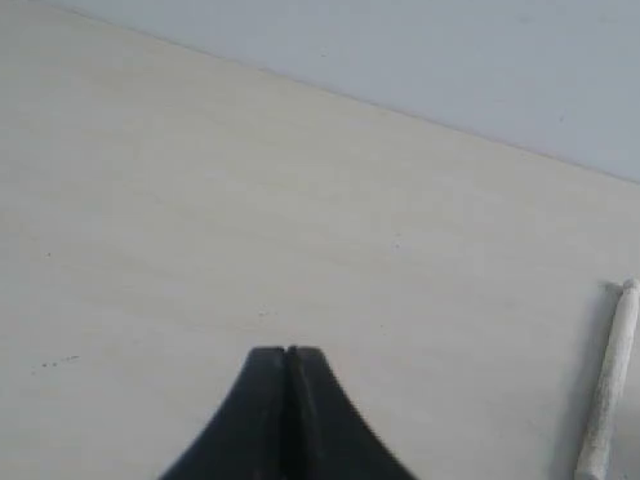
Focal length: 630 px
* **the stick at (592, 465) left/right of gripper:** right
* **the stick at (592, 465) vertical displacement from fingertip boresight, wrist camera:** 16.8 centimeters down
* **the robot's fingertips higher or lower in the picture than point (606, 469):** higher
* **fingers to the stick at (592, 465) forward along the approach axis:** 17.4 centimeters
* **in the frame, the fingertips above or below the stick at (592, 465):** above
